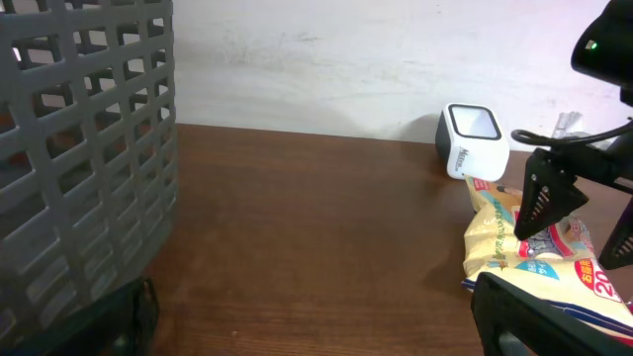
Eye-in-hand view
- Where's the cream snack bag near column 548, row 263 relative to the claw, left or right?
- Right
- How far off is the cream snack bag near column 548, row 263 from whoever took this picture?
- 11.1 inches
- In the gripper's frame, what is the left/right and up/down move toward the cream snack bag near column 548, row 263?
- Right by 8.1 inches; down by 4.7 inches
